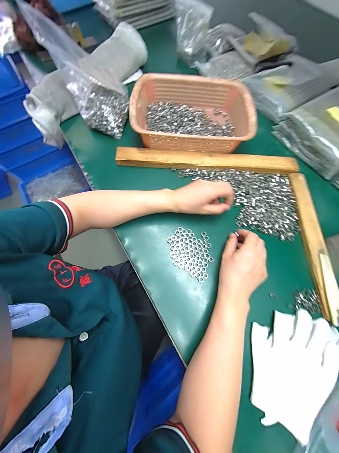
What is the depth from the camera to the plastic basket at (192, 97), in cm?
39.1
